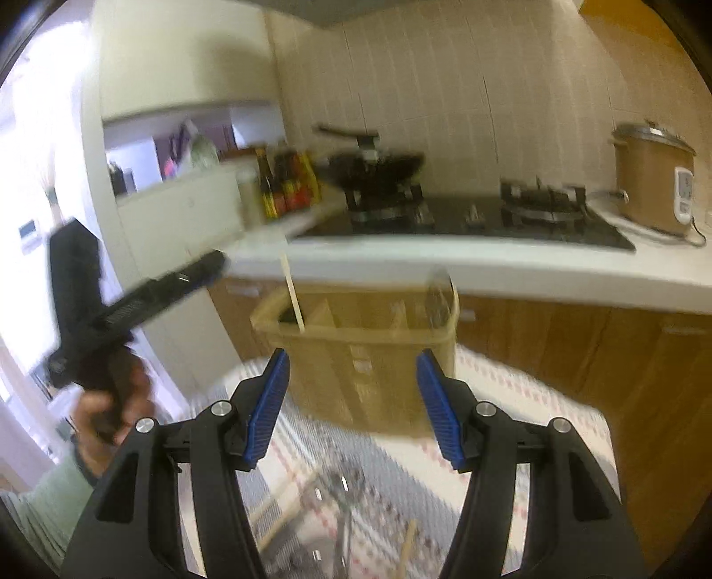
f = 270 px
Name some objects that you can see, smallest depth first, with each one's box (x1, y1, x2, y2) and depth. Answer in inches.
- wooden chopstick: [248, 477, 295, 526]; 8.3 in
- black gas stove: [298, 181, 635, 251]; 17.5 in
- dark glass bottle: [256, 148, 286, 219]; 34.0 in

